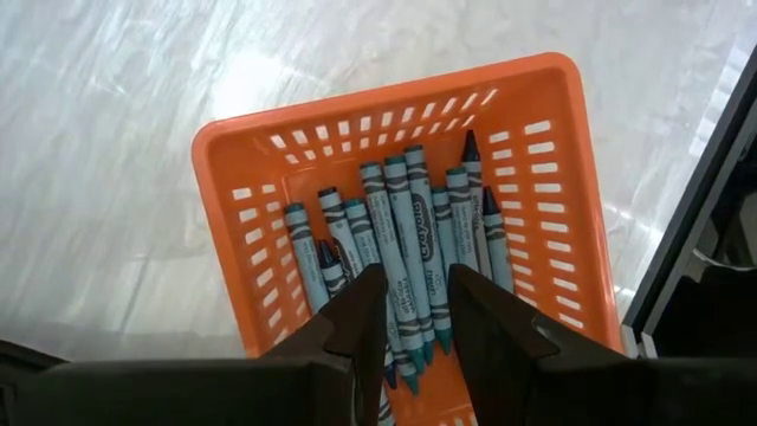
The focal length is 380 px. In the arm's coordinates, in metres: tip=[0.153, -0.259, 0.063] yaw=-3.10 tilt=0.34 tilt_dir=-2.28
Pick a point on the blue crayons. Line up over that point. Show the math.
Blue crayons: at (408, 243)
Going straight down, the gripper lands at: (383, 255)
Offset right in the image ~ 0.009 m
Offset up in the image ~ 0.005 m
Image right, in the arm's axes = (cos(yaw), sin(yaw)) = (cos(-3.10), sin(-3.10)) = (-0.999, -0.042)
Image up, in the arm's axes = (-sin(yaw), cos(yaw)) = (0.042, -0.999)
Move = offset right * image right + offset up * image up = 0.009 * (-0.999, -0.042) + 0.005 * (0.042, -0.999) = (-0.009, -0.005) m
Goal = tip + move = (0.153, -0.259) + (-0.009, -0.005) = (0.144, -0.264) m
Length of the move = sqrt((-0.009)**2 + (-0.005)**2) = 0.010 m
Already lined up (within 0.02 m)? 0.010 < 0.02, so yes
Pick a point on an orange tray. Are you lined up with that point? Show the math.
Orange tray: at (556, 189)
Going straight down, the gripper lands at: (383, 255)
Offset right in the image ~ 0.048 m
Offset up in the image ~ 0.026 m
Image right, in the arm's axes = (cos(yaw), sin(yaw)) = (cos(-3.10), sin(-3.10)) = (-0.999, -0.042)
Image up, in the arm's axes = (-sin(yaw), cos(yaw)) = (0.042, -0.999)
Move = offset right * image right + offset up * image up = 0.048 * (-0.999, -0.042) + 0.026 * (0.042, -0.999) = (-0.047, -0.028) m
Goal = tip + move = (0.153, -0.259) + (-0.047, -0.028) = (0.106, -0.287) m
Length of the move = sqrt((-0.047)**2 + (-0.028)**2) = 0.055 m
Lined up (within 0.02 m)? 0.055 >= 0.02, so no
